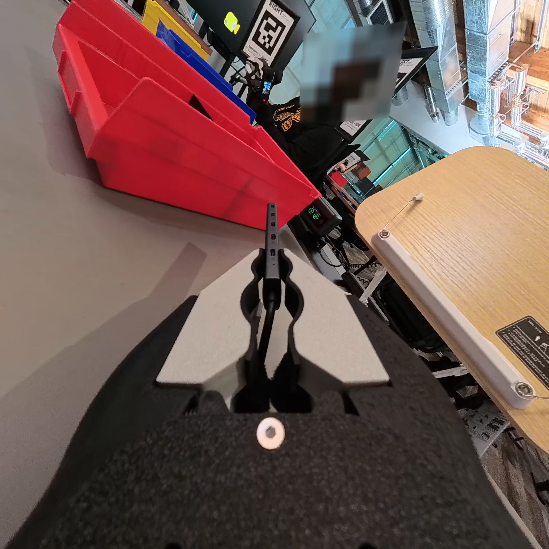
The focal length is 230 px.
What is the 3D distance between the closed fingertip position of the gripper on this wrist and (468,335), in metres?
0.21

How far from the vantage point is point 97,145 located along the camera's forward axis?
175mm

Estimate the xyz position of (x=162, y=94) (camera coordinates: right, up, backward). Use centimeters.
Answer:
(-8.0, 12.9, -16.5)

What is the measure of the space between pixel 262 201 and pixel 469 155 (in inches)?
11.98

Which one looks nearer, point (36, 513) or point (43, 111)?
point (36, 513)

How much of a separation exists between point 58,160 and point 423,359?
231.3 centimetres

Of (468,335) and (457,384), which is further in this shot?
(457,384)

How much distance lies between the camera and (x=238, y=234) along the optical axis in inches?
12.86

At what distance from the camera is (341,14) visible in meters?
4.25

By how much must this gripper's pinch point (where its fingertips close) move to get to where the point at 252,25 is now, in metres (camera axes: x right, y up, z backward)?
(-0.124, 1.419, -1.176)

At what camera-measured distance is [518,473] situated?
258.2cm

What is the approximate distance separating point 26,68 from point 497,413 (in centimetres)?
257.1

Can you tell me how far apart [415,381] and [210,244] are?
0.784ft

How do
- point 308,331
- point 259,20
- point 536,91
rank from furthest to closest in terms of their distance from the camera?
point 536,91 > point 259,20 > point 308,331

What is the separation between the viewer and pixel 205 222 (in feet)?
0.94

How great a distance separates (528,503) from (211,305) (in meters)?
3.91

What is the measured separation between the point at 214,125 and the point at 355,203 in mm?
2999

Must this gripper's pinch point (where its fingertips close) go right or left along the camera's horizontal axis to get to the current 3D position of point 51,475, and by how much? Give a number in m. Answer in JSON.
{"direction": "left", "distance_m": 0.087}

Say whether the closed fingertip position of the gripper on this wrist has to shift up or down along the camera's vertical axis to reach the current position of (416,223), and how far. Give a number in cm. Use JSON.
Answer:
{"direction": "up", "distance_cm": 5.2}

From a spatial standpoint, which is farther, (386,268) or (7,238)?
(386,268)

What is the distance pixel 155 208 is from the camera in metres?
0.24

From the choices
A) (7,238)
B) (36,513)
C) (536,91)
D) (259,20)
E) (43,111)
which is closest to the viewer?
(36,513)

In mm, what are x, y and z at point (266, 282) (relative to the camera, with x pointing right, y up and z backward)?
(-4, -4, -116)

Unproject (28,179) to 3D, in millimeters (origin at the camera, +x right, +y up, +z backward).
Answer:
(-177, 68, -165)

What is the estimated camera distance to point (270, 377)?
0.647 feet

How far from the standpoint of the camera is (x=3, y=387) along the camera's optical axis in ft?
0.32

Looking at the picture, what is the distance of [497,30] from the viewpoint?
258.1 centimetres
